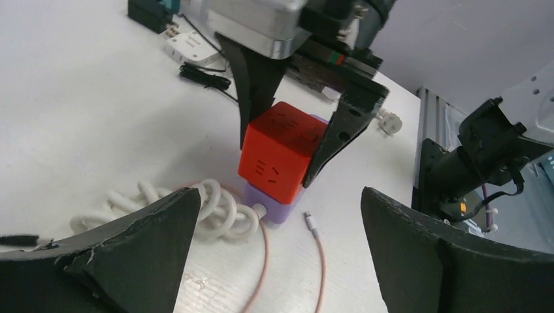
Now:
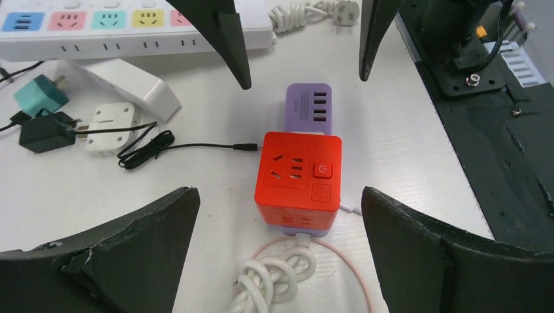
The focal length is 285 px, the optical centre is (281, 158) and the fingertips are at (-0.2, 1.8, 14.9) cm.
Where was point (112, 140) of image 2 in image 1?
[189, 52]
